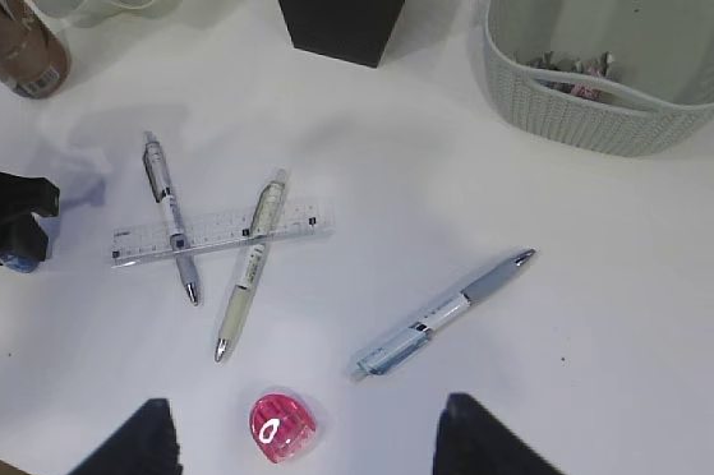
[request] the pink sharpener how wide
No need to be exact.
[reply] 0.04 metres
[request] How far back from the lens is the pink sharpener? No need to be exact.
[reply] 0.40 metres
